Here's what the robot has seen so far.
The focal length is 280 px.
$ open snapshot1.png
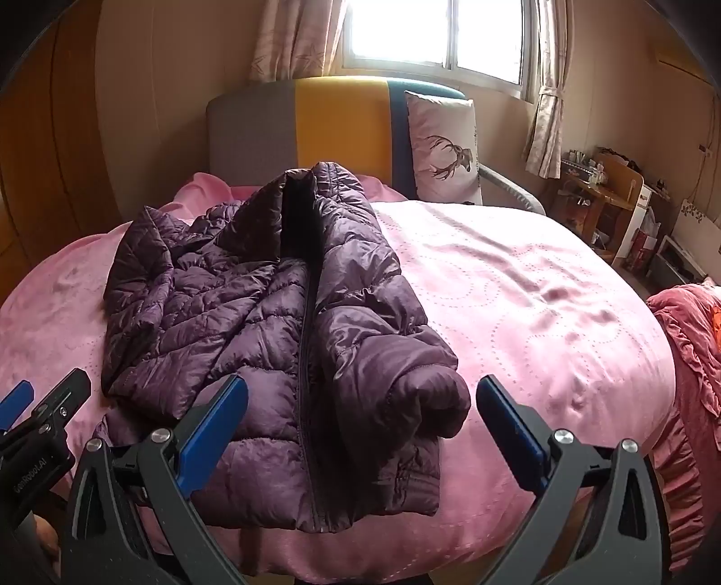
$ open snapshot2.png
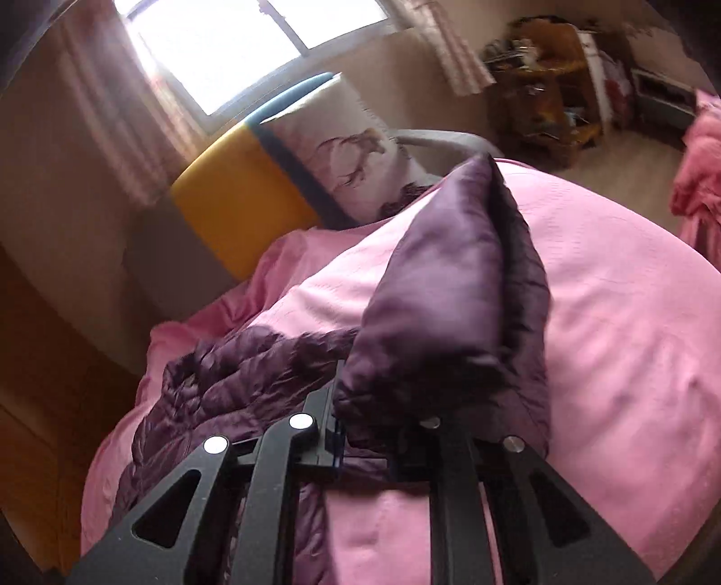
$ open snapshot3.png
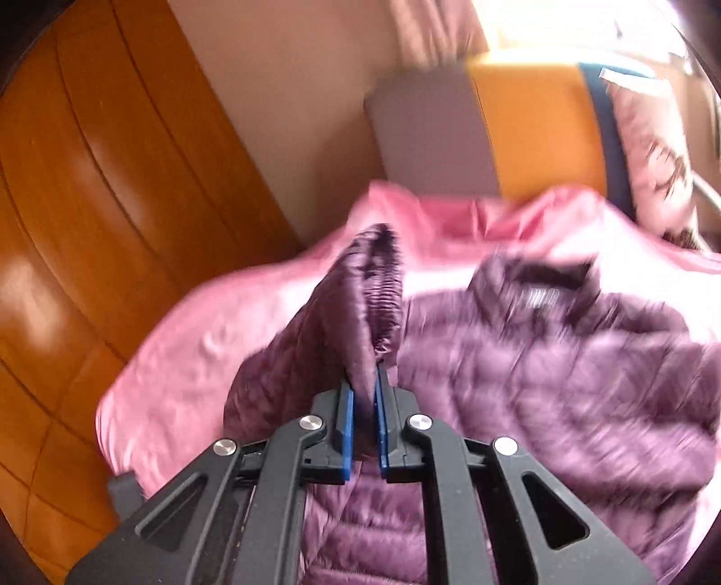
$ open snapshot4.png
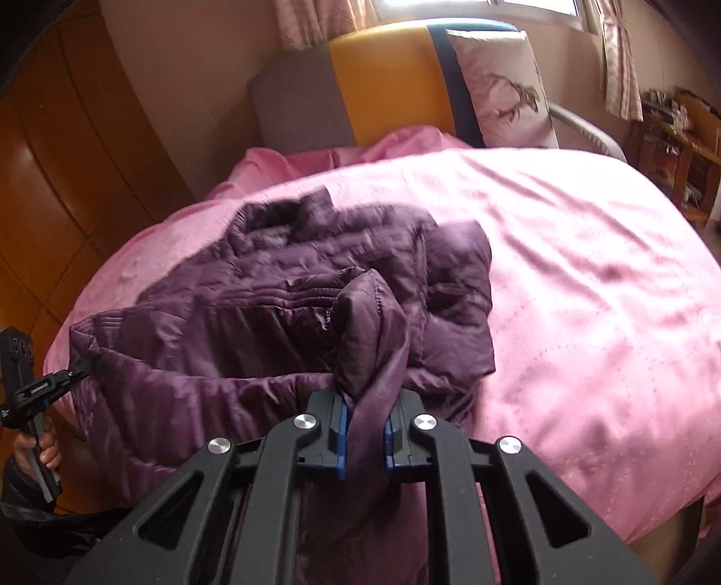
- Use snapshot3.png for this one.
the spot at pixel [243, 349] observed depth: 0.455 m
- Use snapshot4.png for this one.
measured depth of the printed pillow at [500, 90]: 0.611 m
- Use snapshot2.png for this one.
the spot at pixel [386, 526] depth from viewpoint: 0.168 m
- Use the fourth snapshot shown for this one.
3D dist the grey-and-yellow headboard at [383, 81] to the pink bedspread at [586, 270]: 0.927 m
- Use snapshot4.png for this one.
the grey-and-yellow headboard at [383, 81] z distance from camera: 0.750 m
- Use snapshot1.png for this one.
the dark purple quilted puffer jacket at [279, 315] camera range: 0.268 m
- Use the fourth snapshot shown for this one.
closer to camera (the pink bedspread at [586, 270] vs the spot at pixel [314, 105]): the pink bedspread at [586, 270]
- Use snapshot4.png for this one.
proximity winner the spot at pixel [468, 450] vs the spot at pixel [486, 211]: the spot at pixel [468, 450]
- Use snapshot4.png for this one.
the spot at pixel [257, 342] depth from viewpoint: 0.174 m
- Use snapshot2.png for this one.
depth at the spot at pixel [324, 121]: 0.727 m
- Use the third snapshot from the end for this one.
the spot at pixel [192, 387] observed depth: 0.415 m
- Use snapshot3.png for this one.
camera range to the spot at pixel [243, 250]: 1.254 m
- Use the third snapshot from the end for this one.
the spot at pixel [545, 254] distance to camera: 0.262 m
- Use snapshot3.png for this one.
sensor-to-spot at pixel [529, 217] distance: 0.631 m
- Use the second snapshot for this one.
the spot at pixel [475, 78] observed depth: 0.931 m
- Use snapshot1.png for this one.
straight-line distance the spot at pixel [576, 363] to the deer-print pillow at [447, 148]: 0.930 m
